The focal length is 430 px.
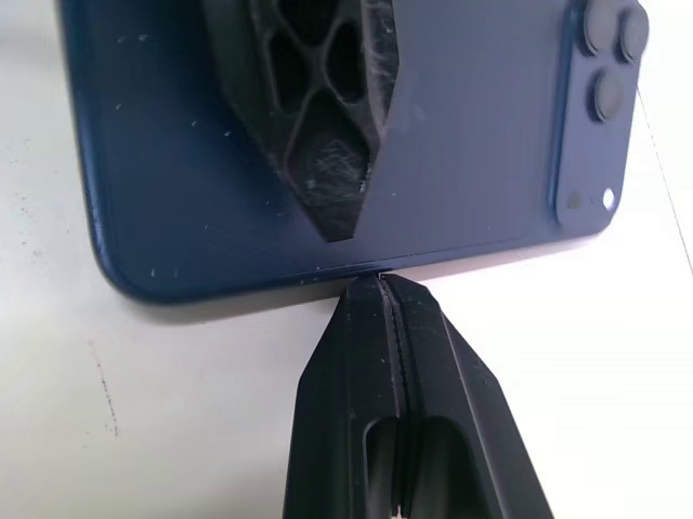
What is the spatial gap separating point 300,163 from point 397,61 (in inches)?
0.92

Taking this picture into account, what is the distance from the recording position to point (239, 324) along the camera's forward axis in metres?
0.094

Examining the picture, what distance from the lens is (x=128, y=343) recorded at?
0.280 feet

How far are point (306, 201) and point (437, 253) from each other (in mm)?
46

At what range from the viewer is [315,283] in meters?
0.094

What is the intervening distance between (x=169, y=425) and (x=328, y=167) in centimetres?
6.1

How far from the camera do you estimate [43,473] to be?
0.077 metres

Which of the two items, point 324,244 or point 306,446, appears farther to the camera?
point 324,244

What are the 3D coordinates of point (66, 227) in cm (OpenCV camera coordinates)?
(-5.3, -0.6, 8.1)

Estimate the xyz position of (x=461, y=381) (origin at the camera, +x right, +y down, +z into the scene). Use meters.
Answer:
(0.018, 0.018, 0.062)

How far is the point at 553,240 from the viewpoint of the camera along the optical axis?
13.3 centimetres

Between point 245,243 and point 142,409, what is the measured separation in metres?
0.040

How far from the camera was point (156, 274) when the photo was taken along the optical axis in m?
0.074

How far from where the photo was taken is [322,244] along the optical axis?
0.289 ft

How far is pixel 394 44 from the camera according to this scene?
68 millimetres

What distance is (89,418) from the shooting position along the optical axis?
8.2 cm

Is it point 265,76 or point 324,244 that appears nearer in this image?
point 265,76

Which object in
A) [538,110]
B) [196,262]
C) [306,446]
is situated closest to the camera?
[306,446]

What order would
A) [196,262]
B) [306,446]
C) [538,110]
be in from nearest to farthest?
[306,446]
[196,262]
[538,110]

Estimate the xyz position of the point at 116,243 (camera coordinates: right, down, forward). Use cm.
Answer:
(-3.7, -0.3, 7.1)

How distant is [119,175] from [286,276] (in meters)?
0.034
